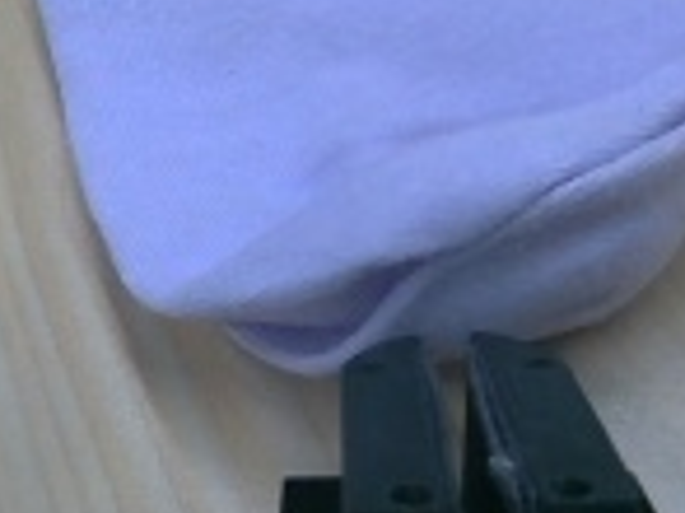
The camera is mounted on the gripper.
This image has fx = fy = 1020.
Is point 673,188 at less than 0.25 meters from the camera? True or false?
true
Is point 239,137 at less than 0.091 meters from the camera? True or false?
false
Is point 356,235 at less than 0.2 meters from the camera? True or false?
true
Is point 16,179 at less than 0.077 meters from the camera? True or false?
false
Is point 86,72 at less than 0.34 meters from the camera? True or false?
true
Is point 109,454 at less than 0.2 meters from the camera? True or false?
true
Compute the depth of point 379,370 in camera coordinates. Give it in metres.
0.086 meters
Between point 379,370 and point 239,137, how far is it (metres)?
0.050 meters
